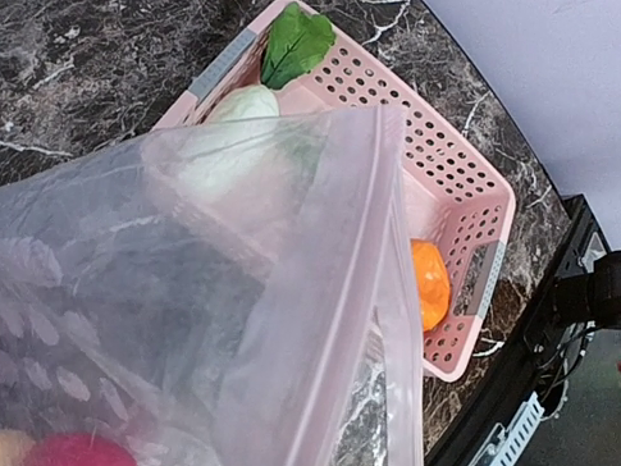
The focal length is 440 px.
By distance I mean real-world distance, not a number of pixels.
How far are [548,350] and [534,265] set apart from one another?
0.369 ft

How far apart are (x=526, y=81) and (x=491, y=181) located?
295 mm

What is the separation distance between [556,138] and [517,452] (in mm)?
467

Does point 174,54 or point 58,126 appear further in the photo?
point 174,54

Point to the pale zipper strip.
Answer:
[347, 302]

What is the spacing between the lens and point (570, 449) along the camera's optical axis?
503 millimetres

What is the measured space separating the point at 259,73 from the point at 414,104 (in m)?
0.142

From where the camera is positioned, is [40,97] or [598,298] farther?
[598,298]

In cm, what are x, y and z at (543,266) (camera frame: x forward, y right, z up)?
(54.6, 32.1, -4.5)

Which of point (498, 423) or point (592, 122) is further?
point (592, 122)

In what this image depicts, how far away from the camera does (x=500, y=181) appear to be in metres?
0.408

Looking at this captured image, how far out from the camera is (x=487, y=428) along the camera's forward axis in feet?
1.437

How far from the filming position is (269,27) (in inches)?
13.12

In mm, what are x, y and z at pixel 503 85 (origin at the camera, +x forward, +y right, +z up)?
(624, 308, 231)

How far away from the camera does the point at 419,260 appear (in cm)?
36.8

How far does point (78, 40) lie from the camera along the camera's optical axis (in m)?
0.334

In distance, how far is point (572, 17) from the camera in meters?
0.484

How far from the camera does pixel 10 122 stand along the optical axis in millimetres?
293
